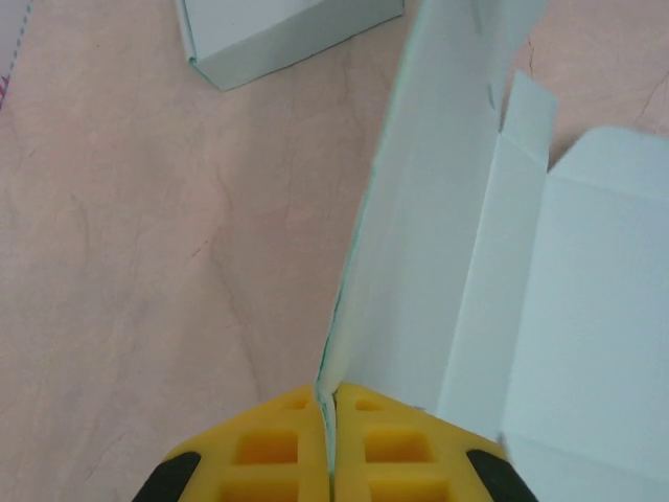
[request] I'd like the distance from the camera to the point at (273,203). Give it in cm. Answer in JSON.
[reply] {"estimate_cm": 29.8}
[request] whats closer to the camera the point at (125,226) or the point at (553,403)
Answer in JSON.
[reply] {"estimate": "point at (553,403)"}
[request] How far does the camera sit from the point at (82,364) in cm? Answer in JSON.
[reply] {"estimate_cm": 32.8}
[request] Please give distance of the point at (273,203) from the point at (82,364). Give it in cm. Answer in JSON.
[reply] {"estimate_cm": 20.5}
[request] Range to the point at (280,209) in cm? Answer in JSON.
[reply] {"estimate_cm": 29.6}
